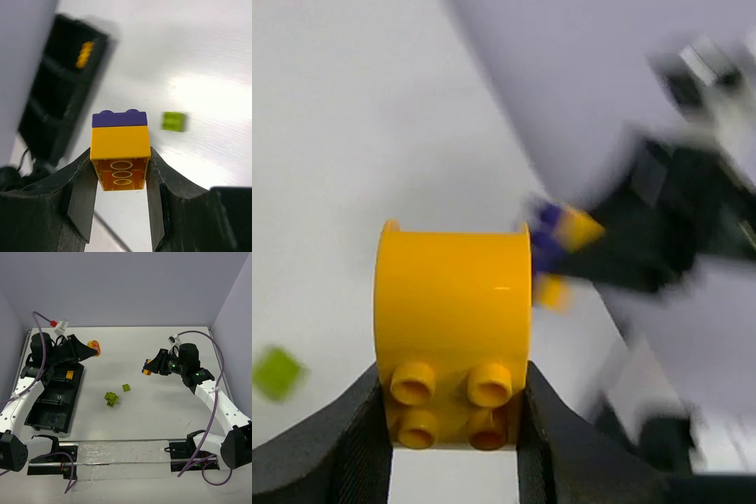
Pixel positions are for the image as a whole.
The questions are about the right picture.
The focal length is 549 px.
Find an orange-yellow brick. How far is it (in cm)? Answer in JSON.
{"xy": [454, 332], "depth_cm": 10.9}
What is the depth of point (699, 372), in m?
0.860
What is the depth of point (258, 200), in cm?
45.5
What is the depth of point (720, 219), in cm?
33.7
